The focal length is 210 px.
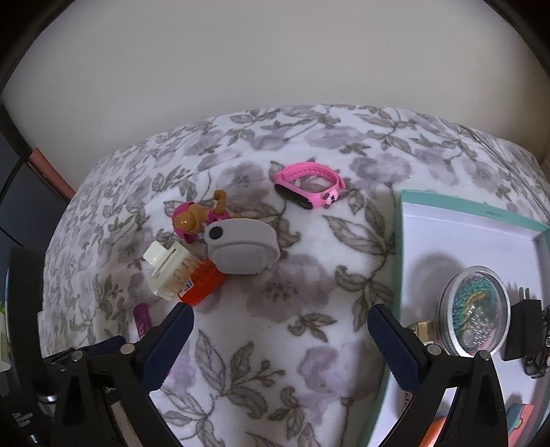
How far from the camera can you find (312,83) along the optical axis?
0.889 ft

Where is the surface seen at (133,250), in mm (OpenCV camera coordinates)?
(-193, 10, 233)

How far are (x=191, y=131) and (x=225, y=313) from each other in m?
0.352

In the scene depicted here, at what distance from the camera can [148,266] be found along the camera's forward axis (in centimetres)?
21.1

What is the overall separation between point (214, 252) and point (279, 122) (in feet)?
0.779

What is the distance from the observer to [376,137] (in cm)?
22.5

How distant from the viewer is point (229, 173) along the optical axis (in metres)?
0.246

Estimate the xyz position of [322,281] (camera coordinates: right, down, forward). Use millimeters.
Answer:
(34, 31, 162)

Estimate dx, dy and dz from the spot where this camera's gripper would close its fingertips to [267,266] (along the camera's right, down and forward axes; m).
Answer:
(-0.011, -0.016, 0.046)

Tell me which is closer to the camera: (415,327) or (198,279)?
(415,327)

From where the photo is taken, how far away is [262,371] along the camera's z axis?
0.454ft

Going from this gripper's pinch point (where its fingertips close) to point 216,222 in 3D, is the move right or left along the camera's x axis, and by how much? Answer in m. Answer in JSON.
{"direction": "left", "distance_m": 0.043}

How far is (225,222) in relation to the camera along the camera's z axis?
0.454ft

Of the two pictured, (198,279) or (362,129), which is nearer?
(198,279)

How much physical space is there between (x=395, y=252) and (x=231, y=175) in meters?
0.199

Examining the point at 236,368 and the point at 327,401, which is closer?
the point at 327,401

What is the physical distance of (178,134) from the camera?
0.362m

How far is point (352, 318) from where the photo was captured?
0.470ft

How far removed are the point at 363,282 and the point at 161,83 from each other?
508 millimetres

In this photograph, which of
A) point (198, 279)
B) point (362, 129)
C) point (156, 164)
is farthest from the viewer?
point (156, 164)

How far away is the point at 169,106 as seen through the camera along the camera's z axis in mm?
354

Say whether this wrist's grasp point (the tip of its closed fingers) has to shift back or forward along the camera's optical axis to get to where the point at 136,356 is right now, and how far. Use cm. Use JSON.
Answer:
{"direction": "back", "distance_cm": 7.0}

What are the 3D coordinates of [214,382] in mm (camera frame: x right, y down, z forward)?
(-53, 114, 140)

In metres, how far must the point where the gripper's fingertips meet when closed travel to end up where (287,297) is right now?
0.035

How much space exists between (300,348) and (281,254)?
7.9cm

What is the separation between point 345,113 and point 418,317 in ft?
0.930

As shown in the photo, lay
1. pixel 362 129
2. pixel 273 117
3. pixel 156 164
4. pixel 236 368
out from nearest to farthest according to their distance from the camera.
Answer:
pixel 236 368 < pixel 362 129 < pixel 273 117 < pixel 156 164
